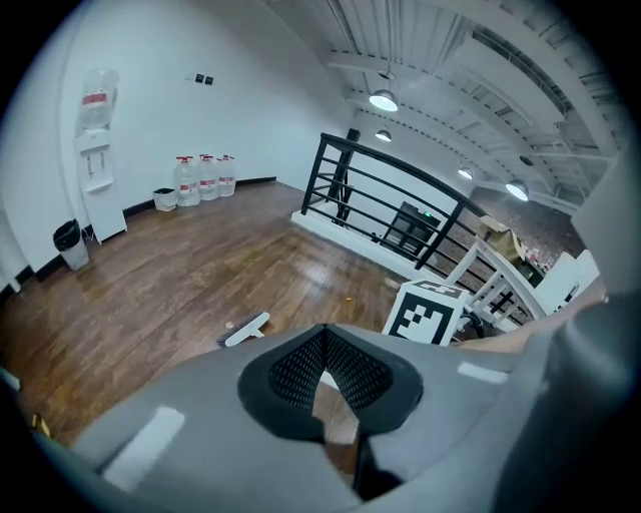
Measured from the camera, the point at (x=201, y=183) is 139 cm away.
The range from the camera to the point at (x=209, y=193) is 152 cm.
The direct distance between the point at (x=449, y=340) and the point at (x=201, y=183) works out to 215 cm.
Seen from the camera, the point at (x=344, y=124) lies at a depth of 421 cm.
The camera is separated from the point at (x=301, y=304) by 90 cm.
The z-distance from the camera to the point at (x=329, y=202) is 245 cm.
